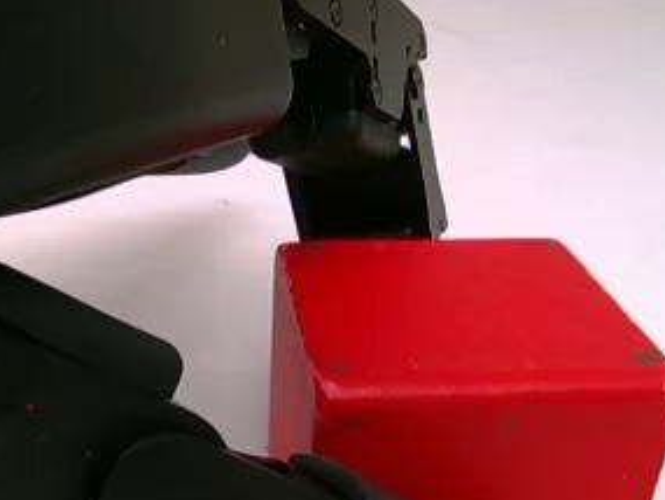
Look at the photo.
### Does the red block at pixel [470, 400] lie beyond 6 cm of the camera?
Yes

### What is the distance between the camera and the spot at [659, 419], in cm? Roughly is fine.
11 cm

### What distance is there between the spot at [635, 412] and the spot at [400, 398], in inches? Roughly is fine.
1 in

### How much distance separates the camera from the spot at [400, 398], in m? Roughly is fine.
0.10 m

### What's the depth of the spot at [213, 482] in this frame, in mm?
86 mm

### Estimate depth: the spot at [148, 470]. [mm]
83 mm

